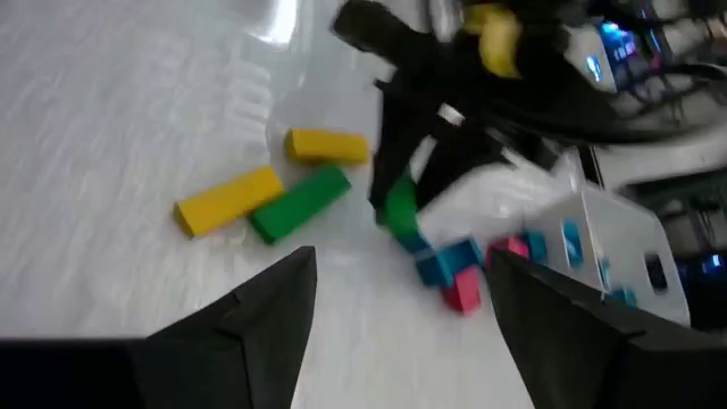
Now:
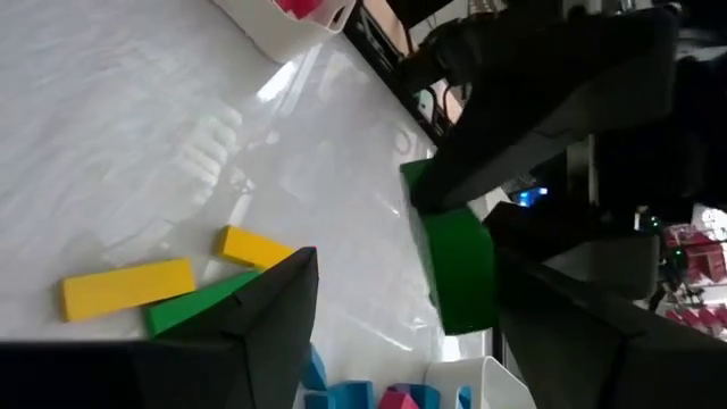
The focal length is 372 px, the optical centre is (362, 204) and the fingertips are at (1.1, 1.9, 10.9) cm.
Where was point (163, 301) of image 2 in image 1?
[262, 206]
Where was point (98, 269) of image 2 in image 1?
[201, 189]
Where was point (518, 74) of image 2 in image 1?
out of view
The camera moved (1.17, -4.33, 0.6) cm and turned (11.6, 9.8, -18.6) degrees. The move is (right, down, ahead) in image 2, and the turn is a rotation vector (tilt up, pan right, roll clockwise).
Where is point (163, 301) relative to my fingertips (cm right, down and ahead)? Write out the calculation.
Same point in image 1: (262, 206)
Lens distortion: small
Corrected for the turn = (262, 206) rotated by (-11.6, -9.8, 18.6) degrees = (181, 238)
Disparity in y = 238 - 301 = -63 px
Pixels from centre = 238 - 204 = 34 px
Depth = (focal length · move down - pixels from centre · move ahead) / disparity = (372 · (-4.33) - 34 · 0.6) / (-63) = (-1610.76 - 20.4) / (-63) = -1631.16 / (-63) = 25.9 cm
Right of the camera ≈ -14.0 cm
Down from the camera ≈ 6.8 cm
Offset = (right, down, depth) - fingertips = (-14.0, 6.8, 25.9) - (1.1, 1.9, 10.9) = (-15.1, 4.9, 15.0) cm
Between the fingers? no
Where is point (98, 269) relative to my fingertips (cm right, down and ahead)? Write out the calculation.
Same point in image 1: (201, 189)
Lens distortion: small
Corrected for the turn = (201, 189) rotated by (-11.6, -9.8, 18.6) degrees = (122, 199)
Disparity in y = 199 - 269 = -70 px
Pixels from centre = 199 - 204 = -5 px
Depth = (focal length · move down - pixels from centre · move ahead) / disparity = (372 · (-4.33) - (-5) · 0.6) / (-70) = (-1610.76 - (-3)) / (-70) = -1607.76 / (-70) = 23.0 cm
Right of the camera ≈ -16.5 cm
Down from the camera ≈ 4.1 cm
Offset = (right, down, depth) - fingertips = (-16.5, 4.1, 23.0) - (1.1, 1.9, 10.9) = (-17.6, 2.2, 12.1) cm
Between the fingers? no
